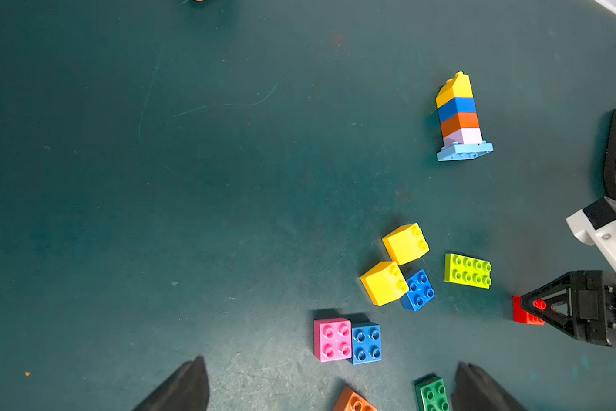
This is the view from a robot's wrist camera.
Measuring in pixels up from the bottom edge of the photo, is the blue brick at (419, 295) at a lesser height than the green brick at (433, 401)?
No

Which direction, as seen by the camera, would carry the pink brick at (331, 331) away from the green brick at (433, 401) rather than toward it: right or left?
Left

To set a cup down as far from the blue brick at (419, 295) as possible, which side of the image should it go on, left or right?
Left

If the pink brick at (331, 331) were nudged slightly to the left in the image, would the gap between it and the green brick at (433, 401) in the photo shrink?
No

